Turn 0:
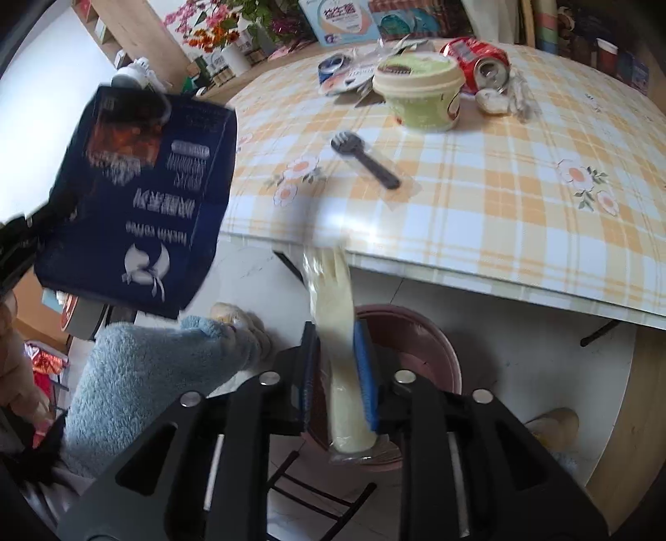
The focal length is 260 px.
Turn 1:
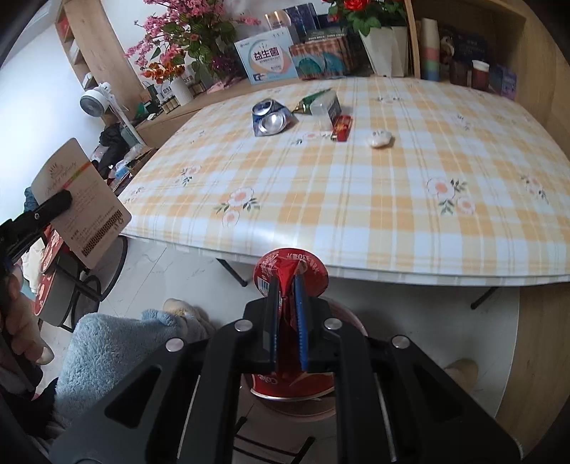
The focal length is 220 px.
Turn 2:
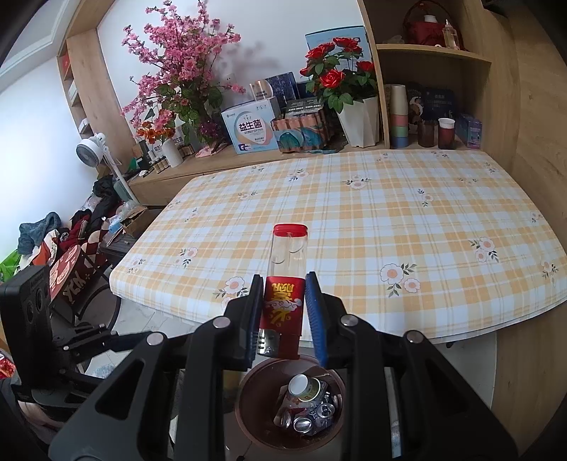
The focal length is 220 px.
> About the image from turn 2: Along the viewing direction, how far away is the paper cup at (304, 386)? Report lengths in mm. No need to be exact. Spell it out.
four hundred ninety-five millimetres
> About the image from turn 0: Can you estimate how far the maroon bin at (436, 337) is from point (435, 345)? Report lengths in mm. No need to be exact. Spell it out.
forty-nine millimetres
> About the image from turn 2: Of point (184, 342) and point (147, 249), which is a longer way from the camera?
point (147, 249)
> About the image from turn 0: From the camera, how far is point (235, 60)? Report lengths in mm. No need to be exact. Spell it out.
nine hundred twenty-six millimetres
